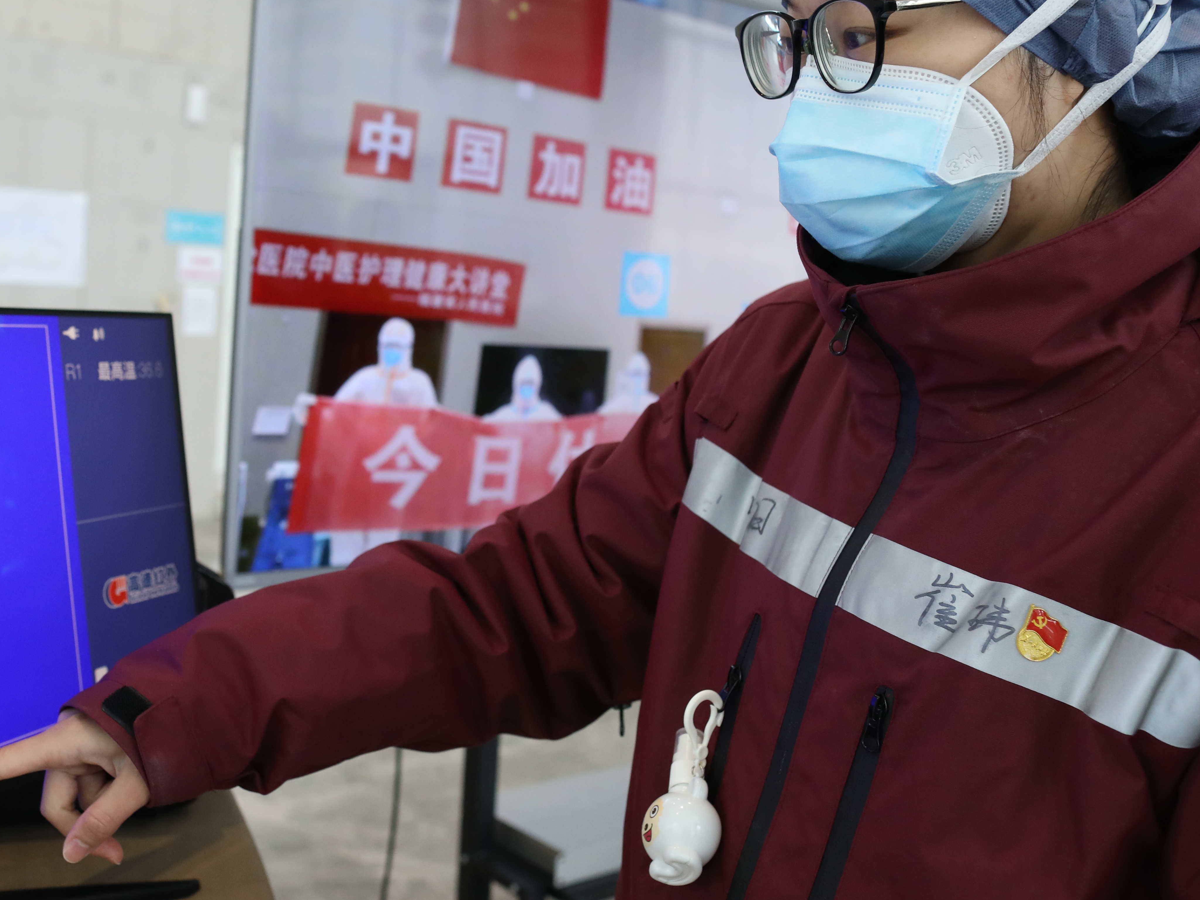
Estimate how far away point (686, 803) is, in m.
0.791
